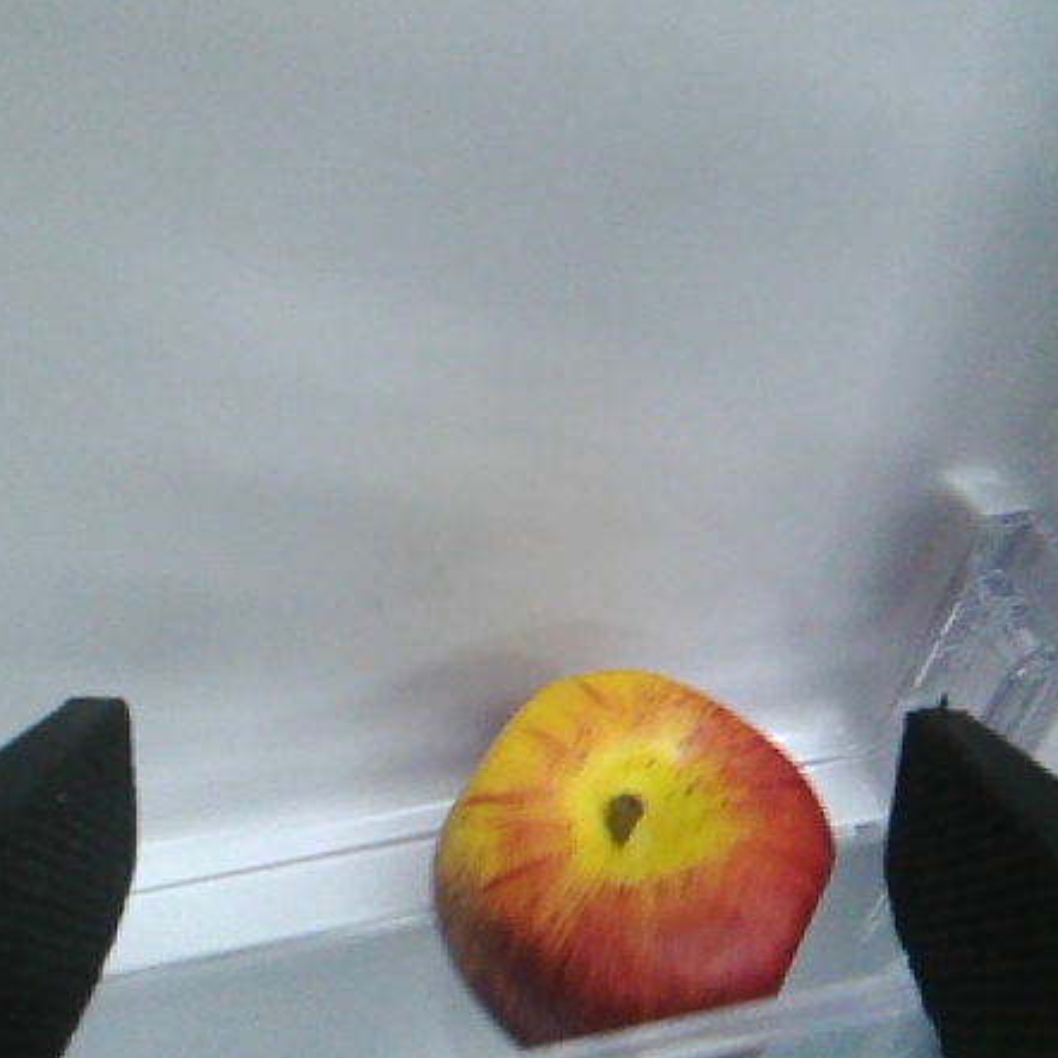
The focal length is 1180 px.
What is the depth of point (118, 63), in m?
0.167
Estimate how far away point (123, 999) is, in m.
0.258
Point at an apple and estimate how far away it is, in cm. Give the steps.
Position in the image: (635, 853)
Endpoints: (434, 886), (820, 805)
Apparent span = sqrt((820 - 434)**2 + (886 - 805)**2) = 394 px
Real span ~ 7.0 cm
Distance = focal length * real span / apparent span = 1180 * 7.0 / 394 = 21.0 cm
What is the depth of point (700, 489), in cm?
23.4
